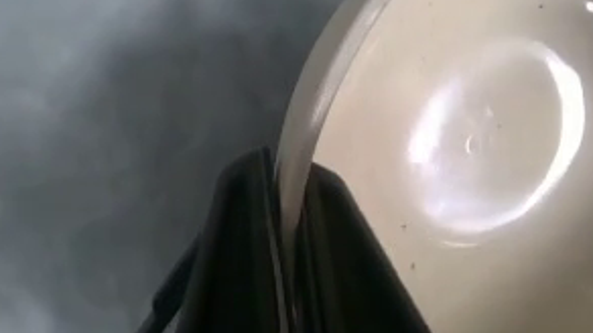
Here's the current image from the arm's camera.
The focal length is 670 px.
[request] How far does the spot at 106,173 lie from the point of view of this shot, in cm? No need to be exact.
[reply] Around 63 centimetres
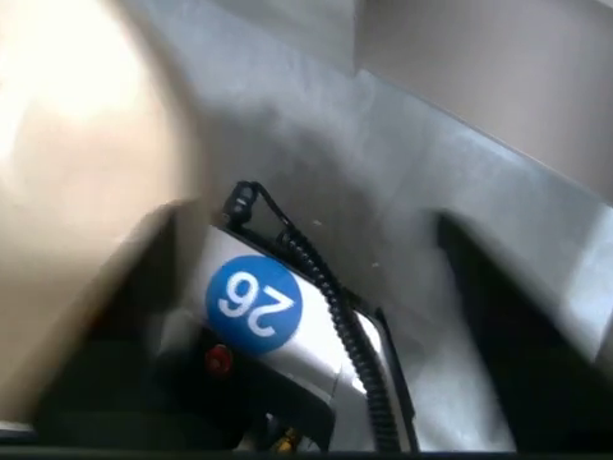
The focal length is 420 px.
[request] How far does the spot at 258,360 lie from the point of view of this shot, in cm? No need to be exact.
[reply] Around 43 centimetres
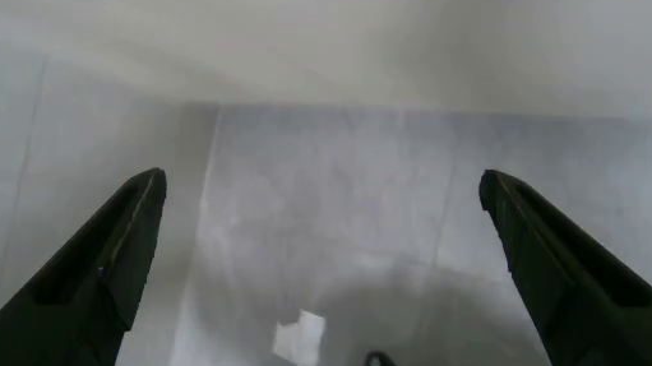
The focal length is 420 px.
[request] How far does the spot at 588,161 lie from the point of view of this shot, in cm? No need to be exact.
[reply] Around 60 centimetres
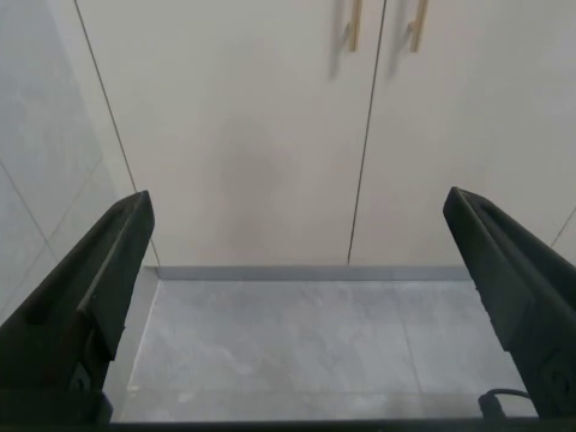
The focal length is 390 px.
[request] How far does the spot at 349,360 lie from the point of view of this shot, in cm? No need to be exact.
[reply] Around 80 centimetres
